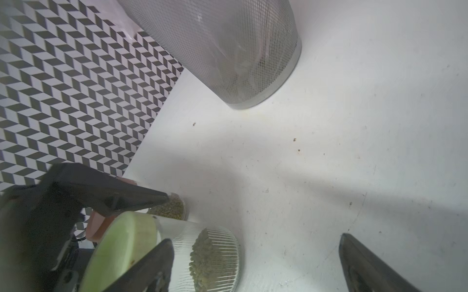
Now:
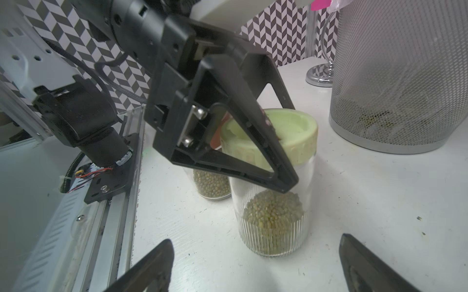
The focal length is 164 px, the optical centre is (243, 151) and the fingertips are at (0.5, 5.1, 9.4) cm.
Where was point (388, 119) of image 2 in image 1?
[241, 79]
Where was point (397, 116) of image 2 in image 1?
[243, 73]
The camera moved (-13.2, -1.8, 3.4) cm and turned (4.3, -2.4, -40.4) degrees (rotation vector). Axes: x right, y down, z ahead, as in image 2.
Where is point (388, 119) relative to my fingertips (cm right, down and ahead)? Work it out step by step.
Match in image 1: (241, 79)
Lens distortion: small
Without the rotation = (241, 79) rotated by (-4.3, 2.4, 40.4) degrees = (289, 110)
Disparity in x = 289 - 388 = -99 px
Pixels from centre = 289 - 243 = 46 px
Depth = (focal length * move right - pixels from centre * move ahead) / disparity = (164 * (-13.2) - 46 * 3.4) / (-99) = (-2164.8 - 156.4) / (-99) = -2321.2 / (-99) = 23.4 cm
Right of the camera ≈ 20.7 cm
Down from the camera ≈ -4.3 cm
From the fingertips = (right, down, depth) - fingertips = (20.7, -4.3, 23.4) - (0.5, 5.1, 9.4) = (20.2, -9.4, 14.0) cm
Between the fingers? no
